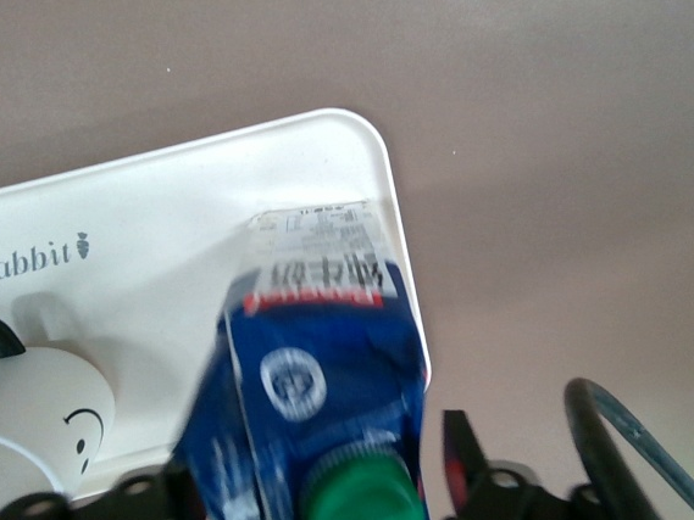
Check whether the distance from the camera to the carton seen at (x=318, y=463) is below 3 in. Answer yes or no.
no

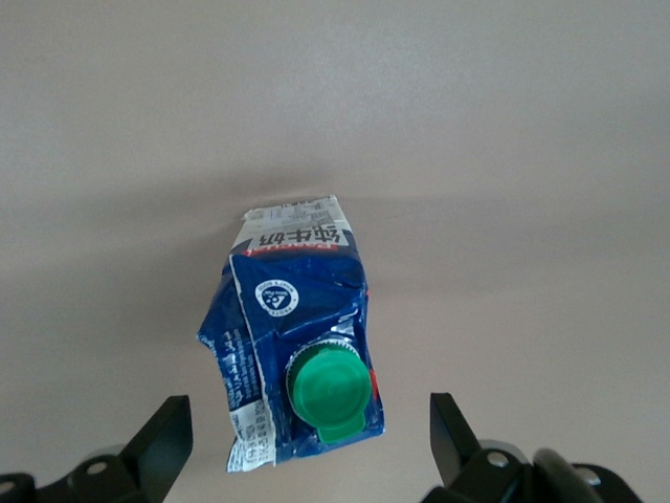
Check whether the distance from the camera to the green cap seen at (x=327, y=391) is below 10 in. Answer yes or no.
yes

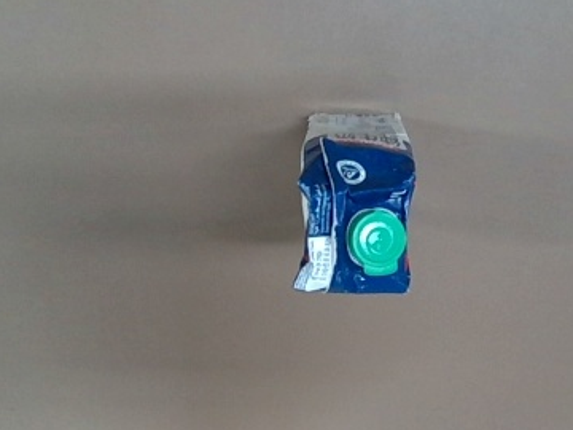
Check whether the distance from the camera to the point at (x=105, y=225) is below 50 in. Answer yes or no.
yes

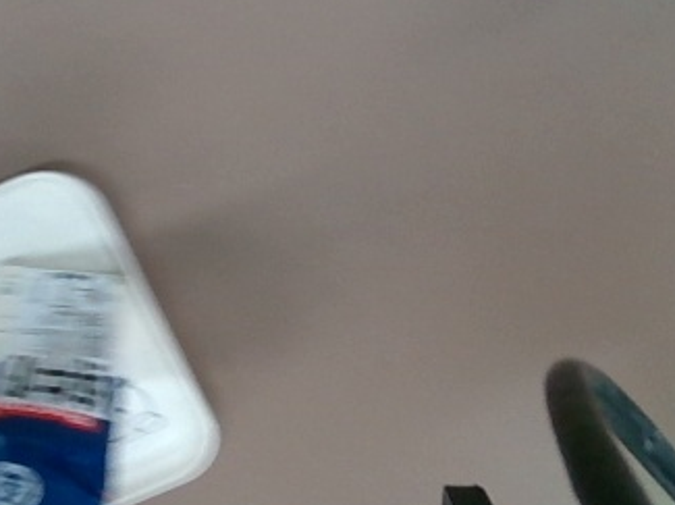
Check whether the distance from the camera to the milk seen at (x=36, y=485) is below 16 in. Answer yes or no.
yes

